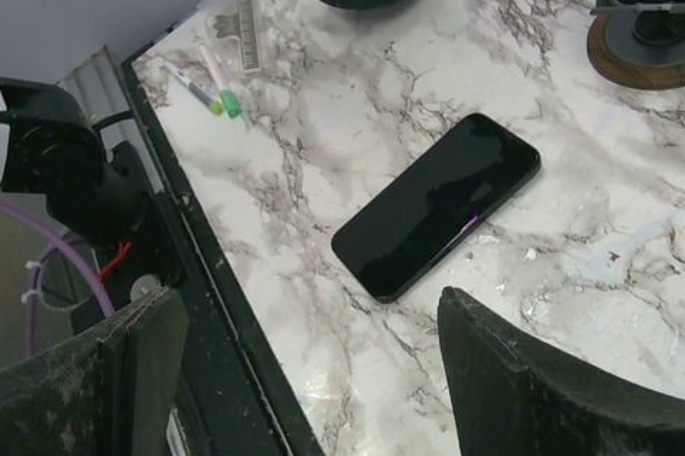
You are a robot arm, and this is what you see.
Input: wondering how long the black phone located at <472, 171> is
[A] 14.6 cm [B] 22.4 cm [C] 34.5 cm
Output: A
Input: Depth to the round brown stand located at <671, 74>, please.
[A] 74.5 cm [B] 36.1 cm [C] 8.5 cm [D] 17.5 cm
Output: B
